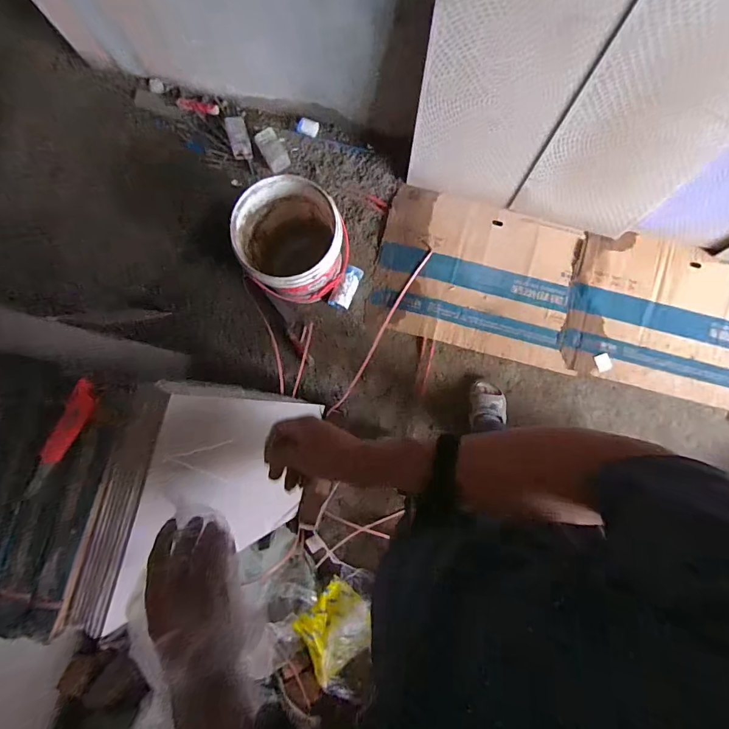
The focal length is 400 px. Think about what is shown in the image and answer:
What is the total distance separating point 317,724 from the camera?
50.95 inches

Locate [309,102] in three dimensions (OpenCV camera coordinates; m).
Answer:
(-0.197, -0.936, 1.418)

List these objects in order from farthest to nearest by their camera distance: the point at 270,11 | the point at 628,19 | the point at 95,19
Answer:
the point at 95,19
the point at 270,11
the point at 628,19

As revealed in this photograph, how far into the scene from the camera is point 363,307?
56.94 inches

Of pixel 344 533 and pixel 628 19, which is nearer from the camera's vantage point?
pixel 628 19

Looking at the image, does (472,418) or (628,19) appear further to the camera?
(472,418)

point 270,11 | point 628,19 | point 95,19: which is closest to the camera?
point 628,19

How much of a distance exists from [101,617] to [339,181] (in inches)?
56.79

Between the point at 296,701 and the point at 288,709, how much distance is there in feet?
0.130

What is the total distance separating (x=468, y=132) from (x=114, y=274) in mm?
1188

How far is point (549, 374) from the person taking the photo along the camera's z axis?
136.7 cm

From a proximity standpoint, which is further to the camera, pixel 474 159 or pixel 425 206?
pixel 425 206

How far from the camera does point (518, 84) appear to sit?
3.319ft

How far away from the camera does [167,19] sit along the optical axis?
1.256 m

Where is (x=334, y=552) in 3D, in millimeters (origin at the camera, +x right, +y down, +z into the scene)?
(-101, 628, 1327)

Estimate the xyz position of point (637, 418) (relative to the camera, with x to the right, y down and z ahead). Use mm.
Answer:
(914, 182, 1329)

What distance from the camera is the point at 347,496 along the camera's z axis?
55.58 inches

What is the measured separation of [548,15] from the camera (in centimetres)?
85.9

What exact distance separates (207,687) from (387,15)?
6.839 ft

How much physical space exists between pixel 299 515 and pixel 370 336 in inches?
26.16

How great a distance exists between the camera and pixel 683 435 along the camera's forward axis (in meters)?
1.325

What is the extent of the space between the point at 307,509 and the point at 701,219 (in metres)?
1.589

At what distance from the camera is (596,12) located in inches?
32.29
